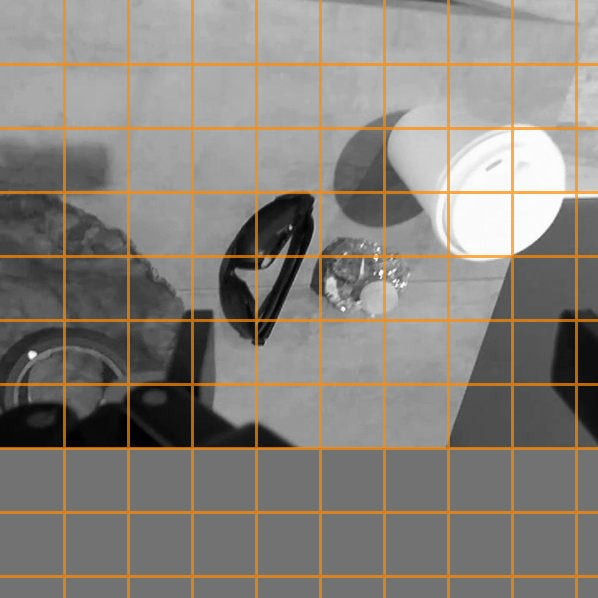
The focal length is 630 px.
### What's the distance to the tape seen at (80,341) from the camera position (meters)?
0.467 m.

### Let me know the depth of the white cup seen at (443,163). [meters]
0.405 m.

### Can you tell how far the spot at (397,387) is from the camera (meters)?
0.612 m.

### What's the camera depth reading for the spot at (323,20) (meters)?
0.435 m.

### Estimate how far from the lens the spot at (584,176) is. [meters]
1.631 m.

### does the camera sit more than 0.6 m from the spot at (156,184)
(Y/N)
N.

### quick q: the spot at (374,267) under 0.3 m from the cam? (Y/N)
N.

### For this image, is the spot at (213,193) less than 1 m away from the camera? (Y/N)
Y.

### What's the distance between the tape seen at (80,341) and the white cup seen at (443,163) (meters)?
0.291 m.

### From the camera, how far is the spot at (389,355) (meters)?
0.589 m.

